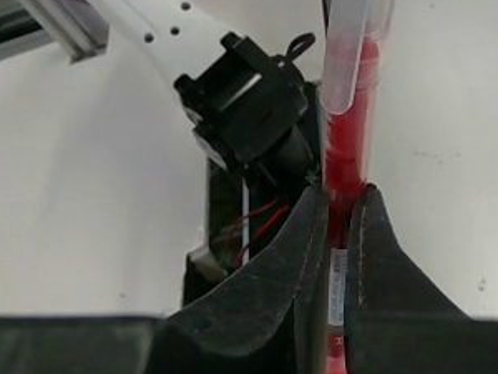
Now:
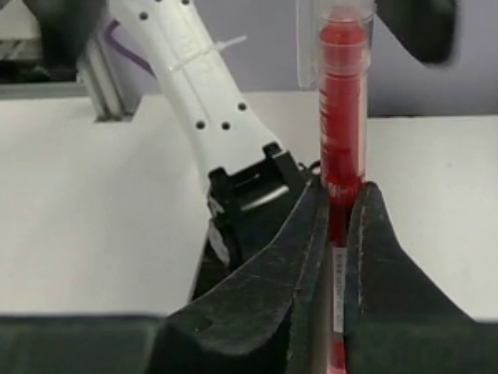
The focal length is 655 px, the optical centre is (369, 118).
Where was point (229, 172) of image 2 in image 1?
[194, 76]
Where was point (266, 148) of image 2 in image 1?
[224, 41]
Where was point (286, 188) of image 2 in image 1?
[259, 76]
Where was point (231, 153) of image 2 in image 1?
[190, 57]
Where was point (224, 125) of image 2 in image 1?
[173, 30]
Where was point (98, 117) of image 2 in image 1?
[72, 58]
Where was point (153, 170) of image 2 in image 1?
[139, 95]
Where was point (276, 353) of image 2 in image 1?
on the gripper
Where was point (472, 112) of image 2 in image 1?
out of view
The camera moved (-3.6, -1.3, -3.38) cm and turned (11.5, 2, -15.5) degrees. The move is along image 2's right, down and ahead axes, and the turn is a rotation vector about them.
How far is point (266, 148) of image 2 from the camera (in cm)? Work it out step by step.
In image 1: (224, 41)
Lens distortion: small
Corrected for the turn = (224, 41) rotated by (-11.5, -2, 15.5) degrees = (210, 132)
Disparity in x = 210 - 266 = -56 px
Pixels from centre = 210 - 369 = -159 px
Depth = (focal length · move right - pixels from centre · move ahead) / disparity = (655 · (-3.6) - (-159) · (-3.38)) / (-56) = (-2358 - 537.42) / (-56) = -2895.42 / (-56) = 51.7 cm
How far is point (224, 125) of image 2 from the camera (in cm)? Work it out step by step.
In image 1: (173, 30)
Lens distortion: small
Corrected for the turn = (173, 30) rotated by (-11.5, -2, 15.5) degrees = (164, 108)
Disparity in x = 164 - 224 = -60 px
Pixels from centre = 164 - 369 = -205 px
Depth = (focal length · move right - pixels from centre · move ahead) / disparity = (655 · (-3.6) - (-205) · (-3.38)) / (-60) = (-2358 - 692.9) / (-60) = -3050.9 / (-60) = 50.8 cm
